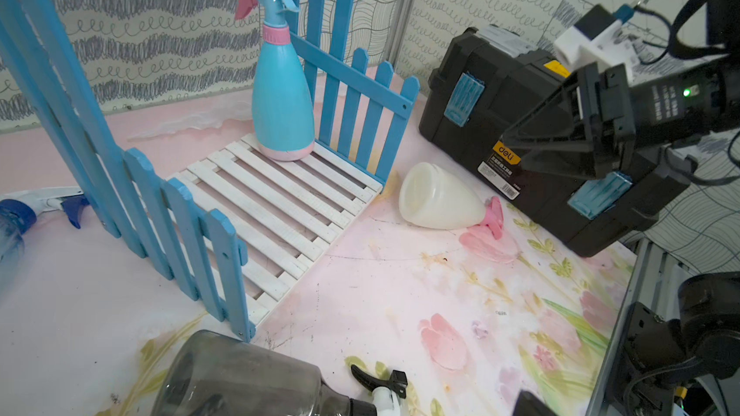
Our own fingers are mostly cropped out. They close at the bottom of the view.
Input: To grab the light-blue bottle at x=282, y=103, do I steer left or right?
Output: left
Input: How far left or right should I steer the arm to line up with the blue trigger at x=73, y=205? [millimeters] Digits only. Use signs: + is right.
Output: -318
Input: Vertical misalignment, gripper frame, to the light-blue bottle at x=282, y=103: how much and which way? [millimeters] Digits only. Count up as positive.
Output: 68
Input: would 500 millimetres of forward travel leave the gripper short of the light-blue bottle at x=282, y=103
Answer yes or no.
Output: no
